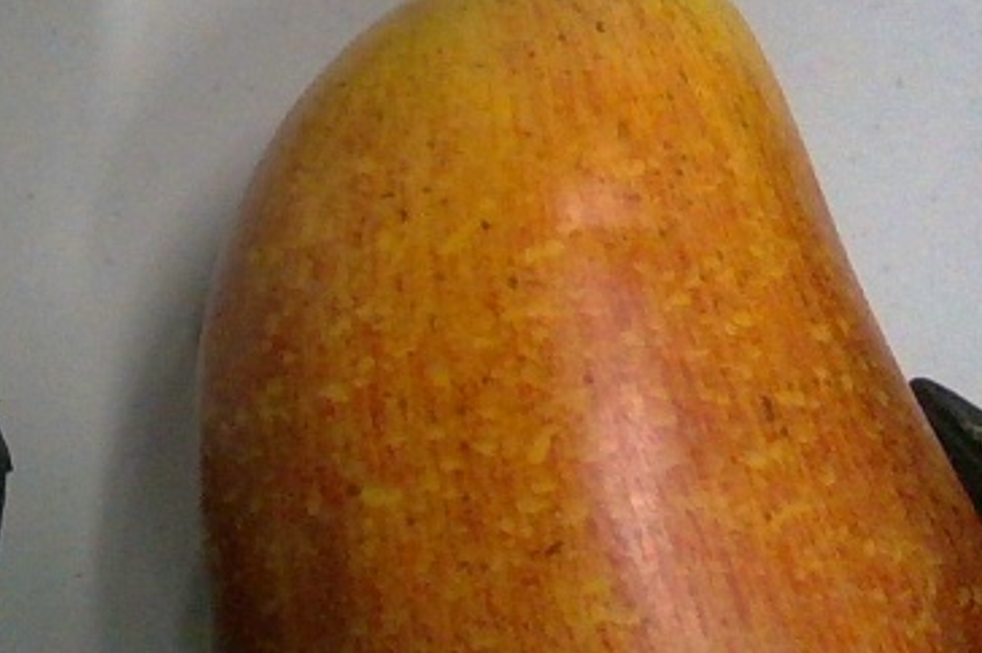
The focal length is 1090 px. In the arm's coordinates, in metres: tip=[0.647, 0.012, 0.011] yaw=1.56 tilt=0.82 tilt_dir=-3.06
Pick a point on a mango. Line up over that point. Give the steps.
Mango: pixel (589, 430)
Where the gripper would land: (441, 450)
Offset right in the picture: about 0.010 m
Offset up in the picture: about -0.001 m
Picture right, in the arm's axes = (cos(yaw), sin(yaw)) = (cos(1.56), sin(1.56)) = (0.011, 1.000)
Picture up, in the arm's axes = (-sin(yaw), cos(yaw)) = (-1.000, 0.011)
Move = offset right * picture right + offset up * picture up = 0.010 * (0.011, 1.000) + (-0.001) * (-1.000, 0.011) = (0.001, 0.010) m
Goal = tip + move = (0.647, 0.012) + (0.001, 0.010) = (0.648, 0.022) m
Distance to move = sqrt(0.001^2 + 0.010^2) = 0.010 m
Lined up before moving (within 0.02 m)? 0.010 < 0.02, so yes
